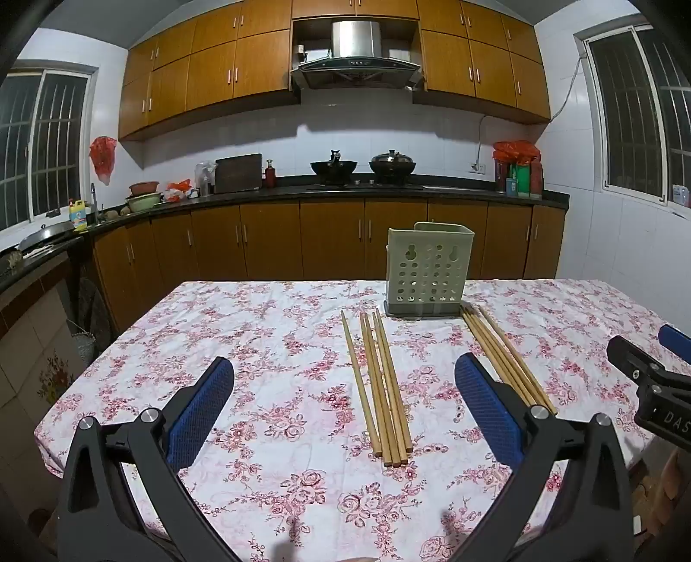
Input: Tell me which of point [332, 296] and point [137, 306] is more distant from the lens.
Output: point [137, 306]
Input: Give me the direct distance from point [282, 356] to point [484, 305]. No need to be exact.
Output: 370 millimetres
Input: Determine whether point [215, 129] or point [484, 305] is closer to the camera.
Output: point [484, 305]
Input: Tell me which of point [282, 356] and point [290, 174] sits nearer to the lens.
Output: point [282, 356]
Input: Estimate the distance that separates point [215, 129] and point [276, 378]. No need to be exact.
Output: 2322 millimetres
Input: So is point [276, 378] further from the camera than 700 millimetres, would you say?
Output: no
